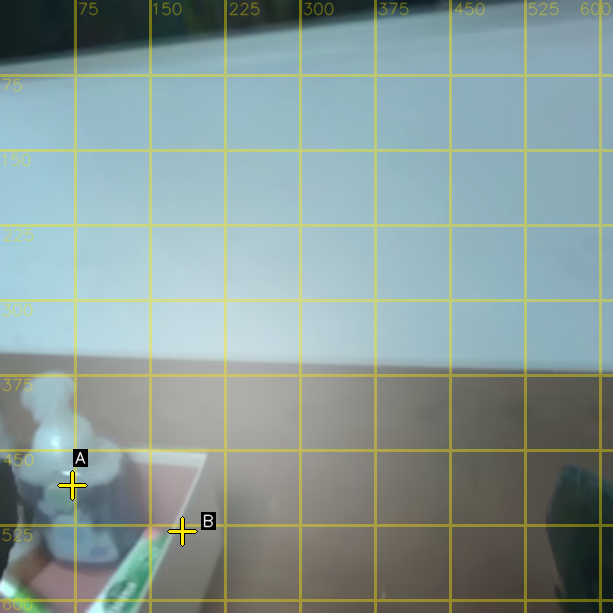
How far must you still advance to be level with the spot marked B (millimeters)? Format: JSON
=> {"value_mm": 192}
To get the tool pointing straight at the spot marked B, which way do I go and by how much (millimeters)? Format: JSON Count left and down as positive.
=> {"left_mm": 62, "down_mm": 212}
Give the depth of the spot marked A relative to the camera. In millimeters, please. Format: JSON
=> {"value_mm": 384}
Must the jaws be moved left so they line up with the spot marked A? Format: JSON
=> {"value": true}
